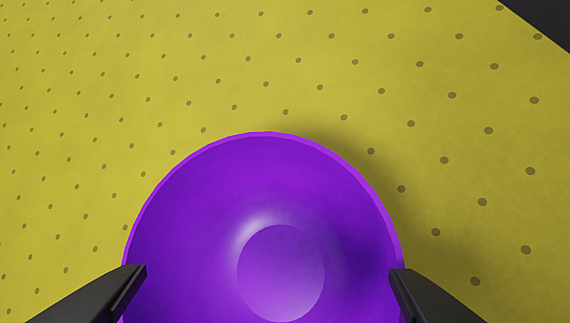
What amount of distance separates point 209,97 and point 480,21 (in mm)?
214

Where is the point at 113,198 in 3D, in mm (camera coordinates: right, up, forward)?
(-149, -32, 276)

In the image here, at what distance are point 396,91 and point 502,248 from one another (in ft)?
0.389

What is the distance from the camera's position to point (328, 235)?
0.677 feet

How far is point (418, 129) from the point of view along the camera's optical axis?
21.5cm

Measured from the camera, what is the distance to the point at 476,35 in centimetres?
22.1

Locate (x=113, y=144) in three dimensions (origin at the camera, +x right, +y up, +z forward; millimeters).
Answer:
(-158, 16, 294)

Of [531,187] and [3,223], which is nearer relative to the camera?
[531,187]

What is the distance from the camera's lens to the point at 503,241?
0.182 m

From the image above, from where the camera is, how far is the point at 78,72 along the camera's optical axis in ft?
1.112

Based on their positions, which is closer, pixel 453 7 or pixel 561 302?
pixel 561 302

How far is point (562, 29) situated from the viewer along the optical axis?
1.701 ft

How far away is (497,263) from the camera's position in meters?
0.180

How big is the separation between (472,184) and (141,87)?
28.9cm

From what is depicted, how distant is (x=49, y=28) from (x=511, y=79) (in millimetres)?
472

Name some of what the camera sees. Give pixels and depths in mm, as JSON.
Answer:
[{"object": "bowl", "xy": [263, 239], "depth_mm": 221}]

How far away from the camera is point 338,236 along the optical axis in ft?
0.658

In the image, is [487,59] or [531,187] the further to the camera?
[487,59]
